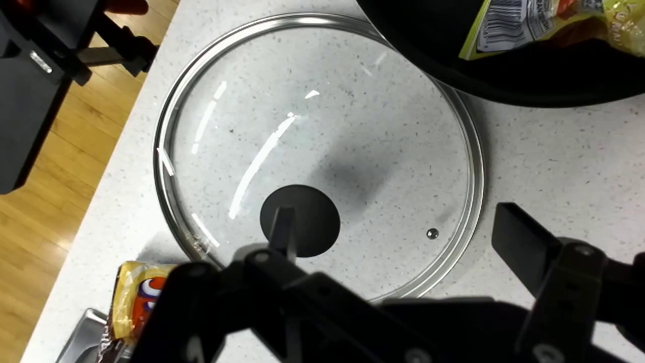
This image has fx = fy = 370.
- more distant of the surface at (148, 258) / the surface at (290, 37): surface at (148, 258)
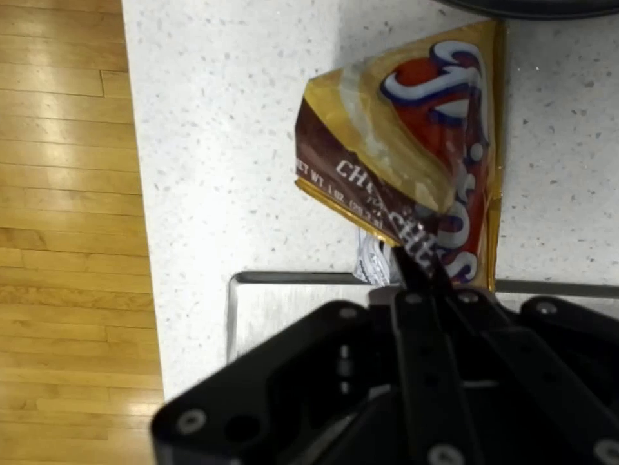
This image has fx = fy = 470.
- more distant of the surface at (262, 292) / the surface at (607, 140): surface at (262, 292)
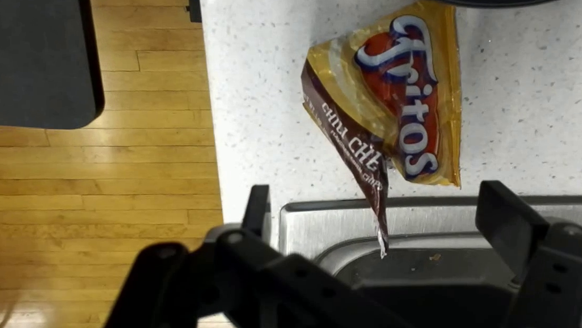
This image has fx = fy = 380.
- more distant of the surface at (89, 52) / the surface at (113, 59): surface at (113, 59)
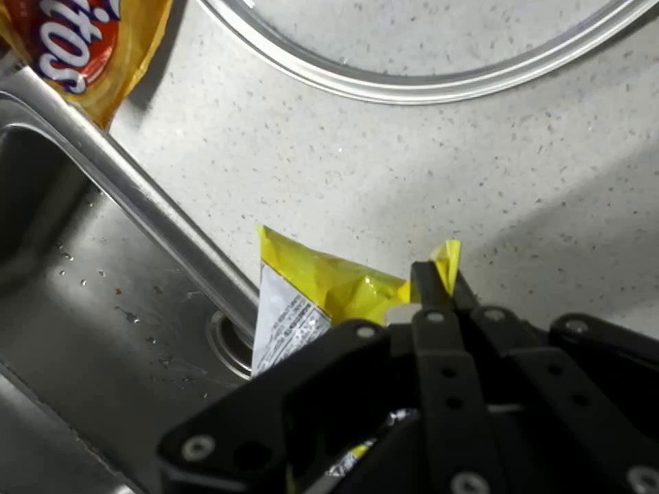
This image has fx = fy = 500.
- more distant of the surface at (536, 37) / the surface at (210, 39): surface at (210, 39)
